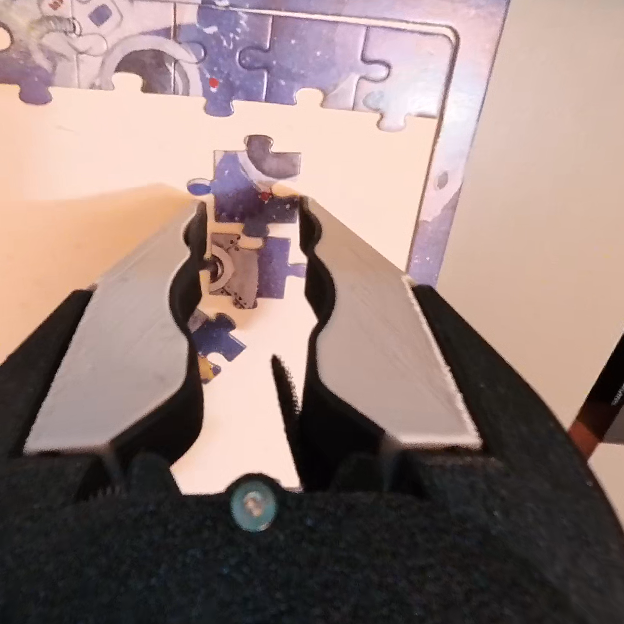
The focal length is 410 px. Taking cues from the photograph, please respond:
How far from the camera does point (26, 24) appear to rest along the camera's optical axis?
10.4 cm

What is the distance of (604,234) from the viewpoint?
18.4cm

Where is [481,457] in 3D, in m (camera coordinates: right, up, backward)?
(0.024, -0.020, -0.069)

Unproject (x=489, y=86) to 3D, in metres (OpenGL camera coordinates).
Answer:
(0.062, 0.082, -0.143)

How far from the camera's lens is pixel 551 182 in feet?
0.548

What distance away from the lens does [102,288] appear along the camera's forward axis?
0.288 ft

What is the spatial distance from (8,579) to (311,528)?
34mm

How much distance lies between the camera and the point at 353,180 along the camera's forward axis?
0.153 m

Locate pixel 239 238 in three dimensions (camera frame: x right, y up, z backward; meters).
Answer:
(-0.030, 0.031, -0.156)

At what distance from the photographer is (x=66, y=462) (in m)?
0.061

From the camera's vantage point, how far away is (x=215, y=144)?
0.136 meters

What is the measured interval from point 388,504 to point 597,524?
28 millimetres

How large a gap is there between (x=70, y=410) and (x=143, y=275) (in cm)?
3.6

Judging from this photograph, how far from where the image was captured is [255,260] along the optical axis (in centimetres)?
16.2

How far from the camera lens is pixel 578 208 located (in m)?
0.175
